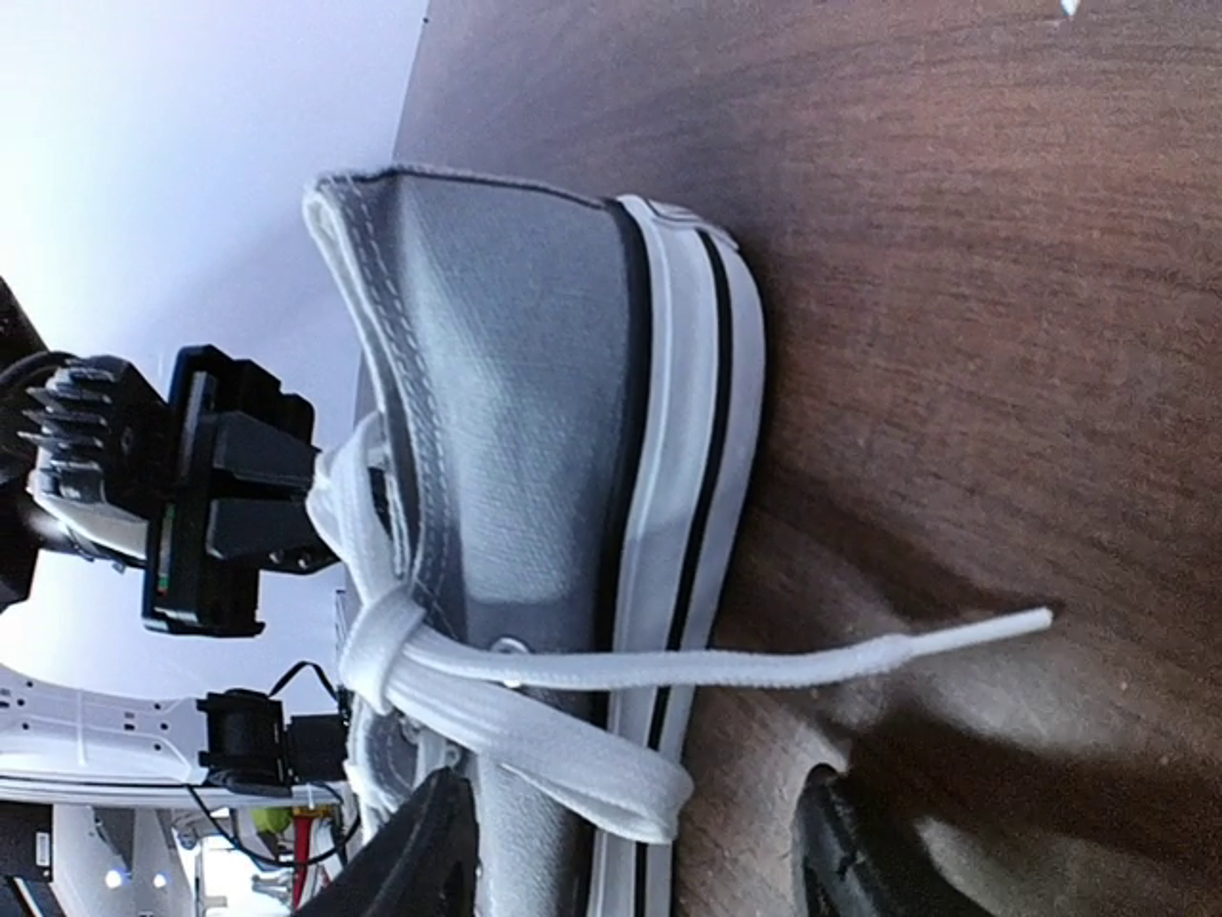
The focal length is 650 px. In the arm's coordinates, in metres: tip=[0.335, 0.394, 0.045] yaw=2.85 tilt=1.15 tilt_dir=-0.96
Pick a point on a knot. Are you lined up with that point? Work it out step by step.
Knot: at (388, 621)
Where the gripper would land, going straight down: (631, 801)
Gap right in the image ≈ -0.019 m
Gap up in the image ≈ 0.029 m
Image right, in the arm's axes = (cos(yaw), sin(yaw)) = (cos(2.85), sin(2.85)) = (-0.958, 0.287)
Image up, in the arm's axes = (-sin(yaw), cos(yaw)) = (-0.287, -0.958)
Move = gap right * image right + gap up * image up = -0.019 * (-0.958, 0.287) + 0.029 * (-0.287, -0.958) = (0.010, -0.033) m
New position = tip + move = (0.335, 0.394) + (0.010, -0.033) = (0.345, 0.361) m
Length of the move = sqrt(0.010^2 + (-0.033)^2) = 0.034 m
Lined up (within 0.02 m)? 0.034 >= 0.02, so no
